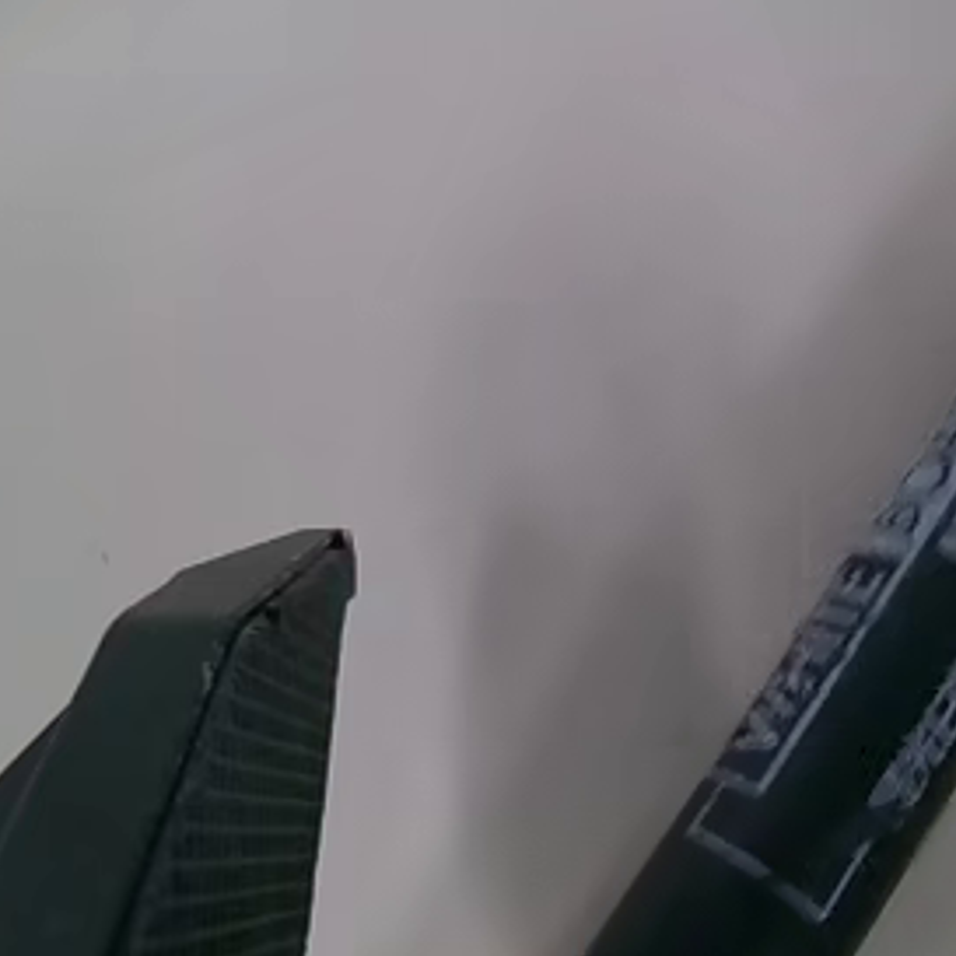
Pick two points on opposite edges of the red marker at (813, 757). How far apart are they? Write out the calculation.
True size ≈ 1.8 cm
Endpoints: (742, 711), (927, 832)
Size in pixels = √((927 − 742)² + (832 − 711)²) = 221 px
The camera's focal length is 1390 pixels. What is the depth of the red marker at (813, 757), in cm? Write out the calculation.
Depth = focal length × true size / size in pixels = 1390 × 1.8 / 221 = 11.3 cm
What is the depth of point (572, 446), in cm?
13.7
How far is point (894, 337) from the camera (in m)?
0.144
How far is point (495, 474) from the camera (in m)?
0.136
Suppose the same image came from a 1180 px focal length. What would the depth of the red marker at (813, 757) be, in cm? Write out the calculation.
Depth = focal length × true size / size in pixels = 1180 × 1.8 / 221 = 9.6 cm
